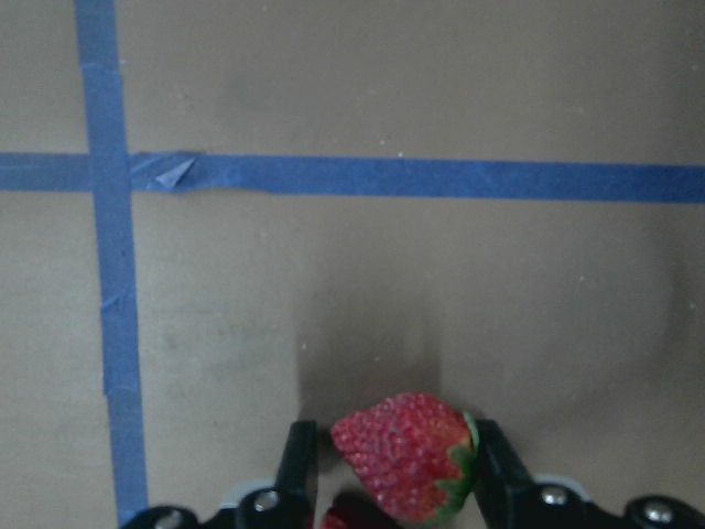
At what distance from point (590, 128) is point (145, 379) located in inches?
5.57

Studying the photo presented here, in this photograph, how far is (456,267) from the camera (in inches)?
5.57

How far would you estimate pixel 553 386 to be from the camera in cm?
14.9

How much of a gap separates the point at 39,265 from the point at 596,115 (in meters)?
0.16

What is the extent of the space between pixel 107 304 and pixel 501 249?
0.365ft

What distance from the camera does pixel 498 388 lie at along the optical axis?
14.9cm

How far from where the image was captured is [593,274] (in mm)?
142

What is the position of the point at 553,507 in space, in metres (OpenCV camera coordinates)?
(0.042, 0.050, 0.106)

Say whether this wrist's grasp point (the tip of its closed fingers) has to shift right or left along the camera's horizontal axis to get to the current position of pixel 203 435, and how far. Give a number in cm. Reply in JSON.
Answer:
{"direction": "left", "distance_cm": 5.7}

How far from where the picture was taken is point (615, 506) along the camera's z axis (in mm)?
157

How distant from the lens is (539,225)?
13.9 cm

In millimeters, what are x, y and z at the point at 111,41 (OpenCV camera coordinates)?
(-62, -57, 130)

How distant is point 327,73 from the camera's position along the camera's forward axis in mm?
131

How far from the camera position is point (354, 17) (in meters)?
0.13

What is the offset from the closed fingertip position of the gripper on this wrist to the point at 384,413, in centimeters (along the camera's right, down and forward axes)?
(-0.4, -1.9, -2.7)

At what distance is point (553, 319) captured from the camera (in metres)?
0.14

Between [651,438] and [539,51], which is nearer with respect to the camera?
[539,51]

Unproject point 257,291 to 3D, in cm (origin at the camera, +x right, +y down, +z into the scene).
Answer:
(-2.7, 0.7, 14.3)

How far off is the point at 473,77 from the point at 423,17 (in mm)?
19

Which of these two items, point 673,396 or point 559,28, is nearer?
point 559,28

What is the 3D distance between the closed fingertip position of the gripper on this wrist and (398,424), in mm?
35

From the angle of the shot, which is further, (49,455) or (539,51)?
(49,455)

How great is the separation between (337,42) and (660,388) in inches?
5.23

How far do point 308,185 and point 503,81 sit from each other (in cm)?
5.7
